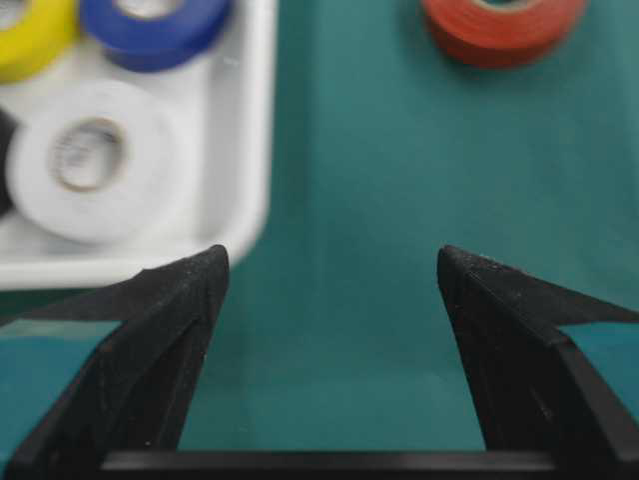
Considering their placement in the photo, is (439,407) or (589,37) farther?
(589,37)

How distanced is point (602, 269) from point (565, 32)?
10.8cm

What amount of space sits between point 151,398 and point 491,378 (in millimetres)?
70

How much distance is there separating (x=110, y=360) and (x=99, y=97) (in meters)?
0.232

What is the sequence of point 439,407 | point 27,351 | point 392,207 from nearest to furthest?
point 27,351 → point 439,407 → point 392,207

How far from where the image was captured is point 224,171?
300 mm

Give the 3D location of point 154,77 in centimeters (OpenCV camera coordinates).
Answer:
(-7.8, -8.0, 32.2)

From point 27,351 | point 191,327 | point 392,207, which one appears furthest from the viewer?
point 392,207

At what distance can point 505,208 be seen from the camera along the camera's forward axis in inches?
10.83

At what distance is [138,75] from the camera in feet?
1.061

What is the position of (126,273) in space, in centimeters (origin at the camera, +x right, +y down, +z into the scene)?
(-7.2, 1.5, 25.1)

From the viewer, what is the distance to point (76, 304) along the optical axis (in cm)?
11.4

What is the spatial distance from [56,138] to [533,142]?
0.720ft

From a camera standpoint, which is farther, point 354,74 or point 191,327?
point 354,74

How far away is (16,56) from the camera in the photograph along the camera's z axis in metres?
0.313

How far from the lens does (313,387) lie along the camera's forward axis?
26.6 centimetres

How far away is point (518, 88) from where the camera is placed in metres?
0.290

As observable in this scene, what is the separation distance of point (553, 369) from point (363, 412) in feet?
0.560

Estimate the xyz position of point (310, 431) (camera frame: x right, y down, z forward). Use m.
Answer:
(0.001, 0.080, 0.261)

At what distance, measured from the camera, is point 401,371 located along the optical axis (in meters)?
0.263

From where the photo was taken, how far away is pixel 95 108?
30.0 centimetres

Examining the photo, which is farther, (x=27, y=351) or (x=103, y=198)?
(x=103, y=198)

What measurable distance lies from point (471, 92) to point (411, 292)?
98mm
